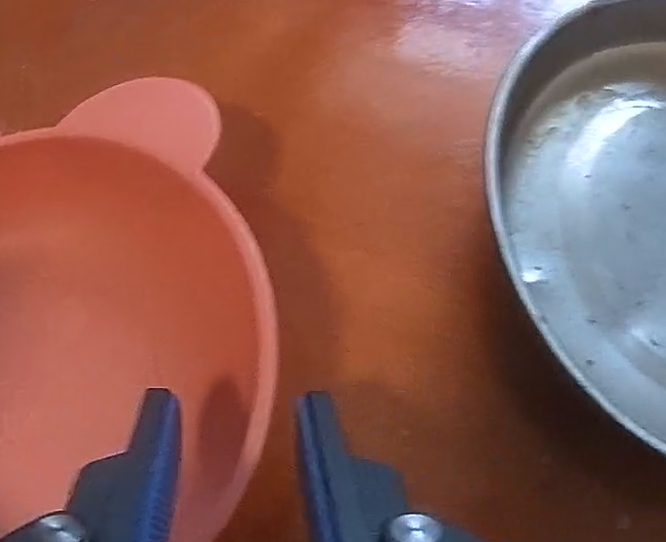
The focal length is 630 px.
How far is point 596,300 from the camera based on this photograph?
0.14 meters

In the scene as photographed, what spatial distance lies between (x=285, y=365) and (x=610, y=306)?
80mm

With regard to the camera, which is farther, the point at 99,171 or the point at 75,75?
the point at 75,75

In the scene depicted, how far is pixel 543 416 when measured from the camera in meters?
0.14

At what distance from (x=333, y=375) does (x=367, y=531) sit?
0.07m

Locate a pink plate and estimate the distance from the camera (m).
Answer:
[10, 303], 0.160 m

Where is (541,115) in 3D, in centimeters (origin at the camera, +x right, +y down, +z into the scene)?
(5.7, -4.1, 16.0)

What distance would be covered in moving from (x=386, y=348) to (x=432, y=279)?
0.02 m

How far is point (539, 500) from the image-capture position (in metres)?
0.13

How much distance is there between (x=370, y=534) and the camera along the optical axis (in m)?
0.08

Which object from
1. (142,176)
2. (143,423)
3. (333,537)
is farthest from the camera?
(142,176)

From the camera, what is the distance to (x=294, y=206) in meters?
0.17

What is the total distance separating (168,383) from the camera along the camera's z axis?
0.14 m

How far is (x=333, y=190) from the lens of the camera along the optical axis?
0.17 m

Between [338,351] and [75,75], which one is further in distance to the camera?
[75,75]

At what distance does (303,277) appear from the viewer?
0.16 meters

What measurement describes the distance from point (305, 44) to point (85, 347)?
11.4 cm

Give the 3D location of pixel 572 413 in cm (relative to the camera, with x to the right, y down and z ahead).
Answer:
(5.5, 3.2, 13.5)
